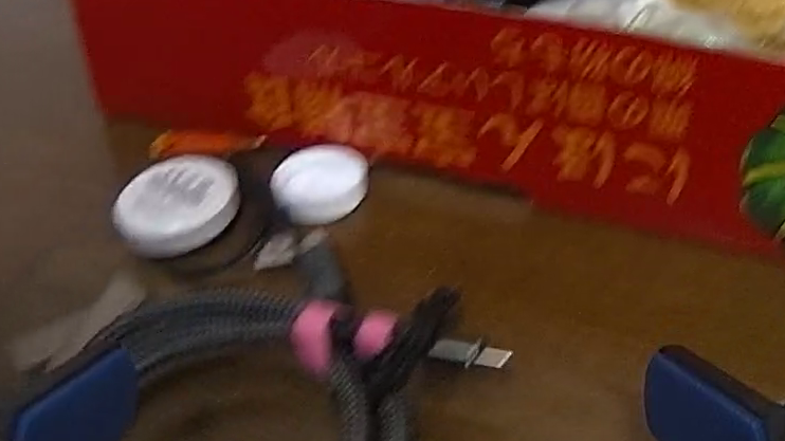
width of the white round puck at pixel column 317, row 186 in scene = 32 mm
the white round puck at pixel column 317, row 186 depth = 259 mm
